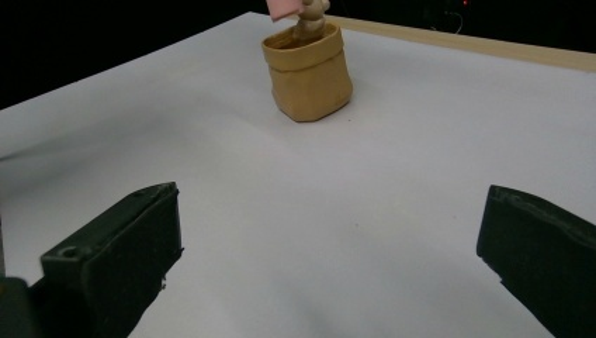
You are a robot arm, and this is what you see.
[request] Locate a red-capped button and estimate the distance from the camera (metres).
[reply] No red-capped button in this image.
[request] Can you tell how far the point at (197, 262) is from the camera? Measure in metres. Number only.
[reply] 0.213
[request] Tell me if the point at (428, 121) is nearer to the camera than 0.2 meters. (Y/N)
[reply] N.
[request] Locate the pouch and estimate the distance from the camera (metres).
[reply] (309, 69), 0.279 meters
